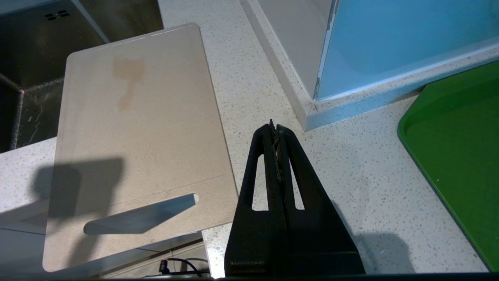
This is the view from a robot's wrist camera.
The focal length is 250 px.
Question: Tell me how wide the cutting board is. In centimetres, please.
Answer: 25.7

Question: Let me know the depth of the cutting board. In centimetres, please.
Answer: 38.2

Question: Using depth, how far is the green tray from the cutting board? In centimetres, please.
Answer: 45.1

